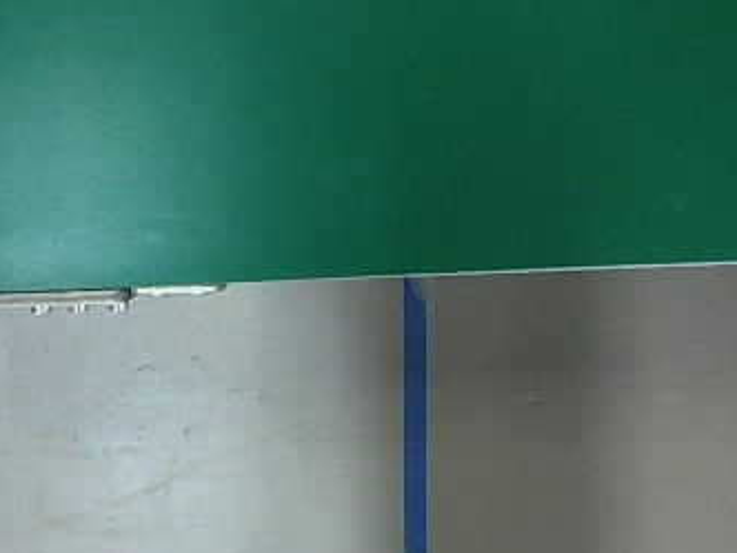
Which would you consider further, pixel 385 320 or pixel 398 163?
pixel 385 320

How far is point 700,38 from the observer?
363 millimetres

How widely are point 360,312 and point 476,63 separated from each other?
0.423 ft

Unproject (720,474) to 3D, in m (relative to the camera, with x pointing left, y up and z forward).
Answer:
(-0.157, -0.088, 0.460)

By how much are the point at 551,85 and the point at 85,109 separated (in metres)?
0.164

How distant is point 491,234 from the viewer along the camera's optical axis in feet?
1.214

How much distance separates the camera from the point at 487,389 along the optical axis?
1.480 feet

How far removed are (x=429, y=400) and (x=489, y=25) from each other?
0.169 m

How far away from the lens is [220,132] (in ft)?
1.192

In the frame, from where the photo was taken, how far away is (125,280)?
369 millimetres

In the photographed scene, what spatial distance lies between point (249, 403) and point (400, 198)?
13.2 centimetres

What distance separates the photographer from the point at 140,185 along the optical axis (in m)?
0.365

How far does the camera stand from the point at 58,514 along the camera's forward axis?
454 mm

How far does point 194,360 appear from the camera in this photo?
0.446m

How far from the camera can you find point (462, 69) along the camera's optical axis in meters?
0.362

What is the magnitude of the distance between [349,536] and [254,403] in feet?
0.244

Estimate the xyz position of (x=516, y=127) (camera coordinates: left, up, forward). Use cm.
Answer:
(-5.2, 5.3, 36.6)

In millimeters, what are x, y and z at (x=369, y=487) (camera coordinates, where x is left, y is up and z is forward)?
(0, -94, 456)

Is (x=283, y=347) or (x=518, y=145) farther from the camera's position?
(x=283, y=347)

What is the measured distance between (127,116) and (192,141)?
2.4cm

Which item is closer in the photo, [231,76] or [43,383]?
[231,76]
